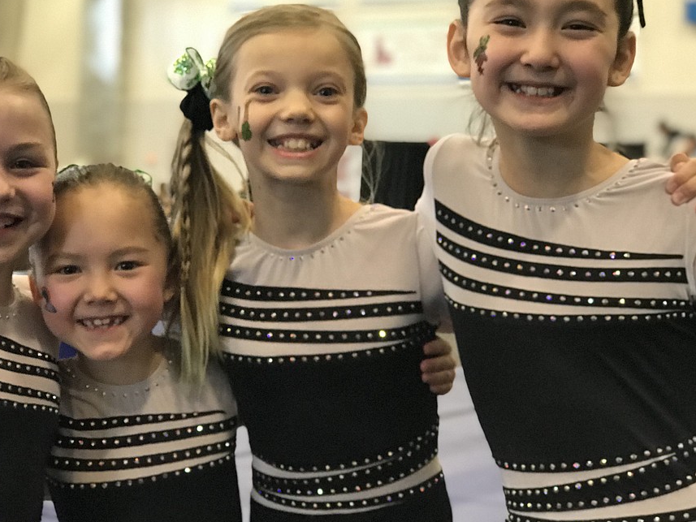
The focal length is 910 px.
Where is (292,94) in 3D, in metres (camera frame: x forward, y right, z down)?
(1.57, -0.10, -0.29)

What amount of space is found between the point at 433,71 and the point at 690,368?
5.93 metres

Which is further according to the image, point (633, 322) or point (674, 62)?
point (674, 62)

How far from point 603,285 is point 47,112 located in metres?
0.93

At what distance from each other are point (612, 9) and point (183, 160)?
0.84 m

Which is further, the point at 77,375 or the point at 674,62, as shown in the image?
the point at 674,62

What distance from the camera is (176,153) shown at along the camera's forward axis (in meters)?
1.80

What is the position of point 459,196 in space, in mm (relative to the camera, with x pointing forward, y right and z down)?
(1498, 182, -107)

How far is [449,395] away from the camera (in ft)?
14.2

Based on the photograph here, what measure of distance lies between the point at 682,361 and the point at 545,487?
0.27 m

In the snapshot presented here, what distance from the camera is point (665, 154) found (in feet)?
21.0

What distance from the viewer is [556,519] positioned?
1.35 meters

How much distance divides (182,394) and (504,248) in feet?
2.01

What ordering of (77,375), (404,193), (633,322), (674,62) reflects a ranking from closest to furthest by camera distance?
1. (633,322)
2. (77,375)
3. (404,193)
4. (674,62)

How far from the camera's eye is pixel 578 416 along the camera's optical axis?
1.34 m

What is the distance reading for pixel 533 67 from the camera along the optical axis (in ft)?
4.35

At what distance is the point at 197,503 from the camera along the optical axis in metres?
1.54

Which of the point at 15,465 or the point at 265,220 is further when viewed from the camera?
the point at 265,220

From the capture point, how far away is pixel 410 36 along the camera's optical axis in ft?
23.4

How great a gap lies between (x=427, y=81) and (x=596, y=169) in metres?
5.82

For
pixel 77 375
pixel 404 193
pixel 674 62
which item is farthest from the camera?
pixel 674 62

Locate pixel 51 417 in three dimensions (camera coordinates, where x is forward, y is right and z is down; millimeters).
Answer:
(1468, -488, 258)

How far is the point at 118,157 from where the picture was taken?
8.65m
